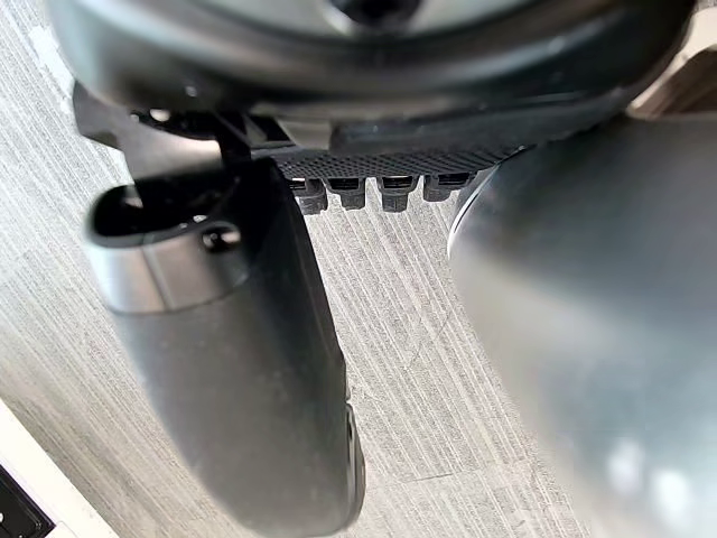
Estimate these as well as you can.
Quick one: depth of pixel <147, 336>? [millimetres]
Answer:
It's about 48mm away.
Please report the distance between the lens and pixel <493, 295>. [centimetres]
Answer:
The camera is 9.2cm from pixel <493, 295>.
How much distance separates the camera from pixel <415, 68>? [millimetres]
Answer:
43mm, roughly.
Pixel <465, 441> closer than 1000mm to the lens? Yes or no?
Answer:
Yes.
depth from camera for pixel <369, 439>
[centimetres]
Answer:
88.2cm, roughly.
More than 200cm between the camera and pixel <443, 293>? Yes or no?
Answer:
No.
